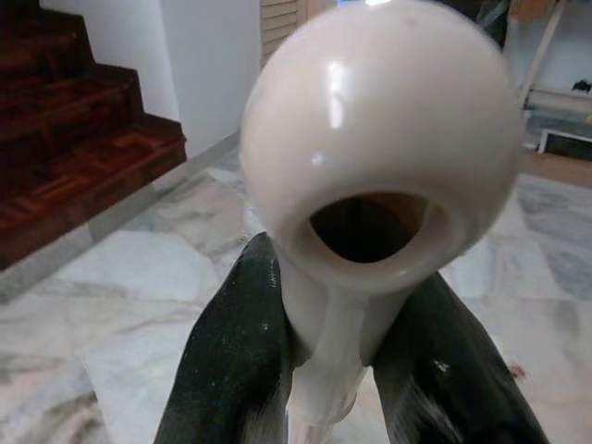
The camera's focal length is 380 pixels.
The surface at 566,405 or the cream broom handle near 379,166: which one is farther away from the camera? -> the surface at 566,405
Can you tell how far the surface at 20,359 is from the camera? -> 903 millimeters
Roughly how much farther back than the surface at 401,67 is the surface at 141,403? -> 787 millimeters
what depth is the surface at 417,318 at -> 65 millimeters
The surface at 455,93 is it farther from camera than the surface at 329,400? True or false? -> false
